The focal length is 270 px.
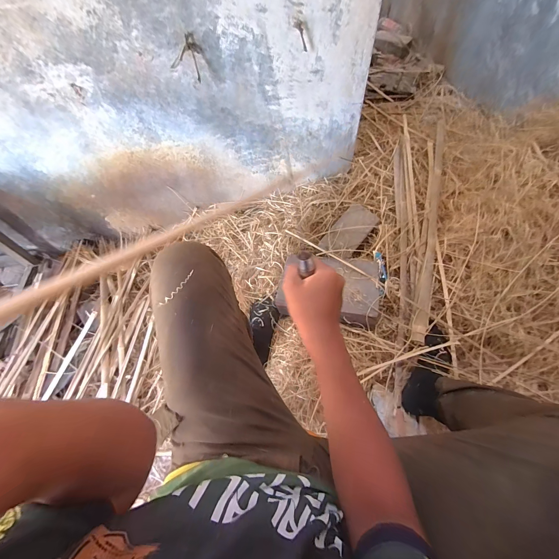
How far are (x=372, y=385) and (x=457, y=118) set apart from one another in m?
1.122

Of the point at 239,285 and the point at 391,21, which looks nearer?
the point at 239,285

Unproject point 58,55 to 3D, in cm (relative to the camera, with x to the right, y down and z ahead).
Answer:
(-46.2, -46.7, 56.5)

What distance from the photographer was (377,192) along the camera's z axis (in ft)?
3.035

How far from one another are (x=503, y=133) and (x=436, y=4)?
812 mm

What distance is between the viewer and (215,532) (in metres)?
0.233

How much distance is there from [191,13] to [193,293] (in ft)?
1.897

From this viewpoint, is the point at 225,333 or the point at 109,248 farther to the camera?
the point at 109,248

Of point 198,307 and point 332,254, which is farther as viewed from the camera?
point 332,254

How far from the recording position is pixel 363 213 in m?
0.873

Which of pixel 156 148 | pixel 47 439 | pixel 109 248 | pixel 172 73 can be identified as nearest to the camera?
pixel 47 439

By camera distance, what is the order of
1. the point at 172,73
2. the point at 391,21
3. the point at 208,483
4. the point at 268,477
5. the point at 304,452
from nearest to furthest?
the point at 208,483, the point at 268,477, the point at 304,452, the point at 172,73, the point at 391,21

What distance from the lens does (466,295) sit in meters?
0.724

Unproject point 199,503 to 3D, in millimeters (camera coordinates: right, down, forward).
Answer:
(-76, 214, 259)

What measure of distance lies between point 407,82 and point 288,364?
4.676 feet

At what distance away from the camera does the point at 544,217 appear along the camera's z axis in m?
0.710

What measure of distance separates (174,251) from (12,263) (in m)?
1.079

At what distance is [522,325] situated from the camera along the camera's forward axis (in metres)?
0.659

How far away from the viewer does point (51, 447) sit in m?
0.148

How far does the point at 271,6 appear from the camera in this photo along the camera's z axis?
554mm

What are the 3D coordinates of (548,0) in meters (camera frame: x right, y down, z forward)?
(0.816, -0.847, 0.824)

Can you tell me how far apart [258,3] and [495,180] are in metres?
0.779

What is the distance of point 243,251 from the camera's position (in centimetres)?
96.7
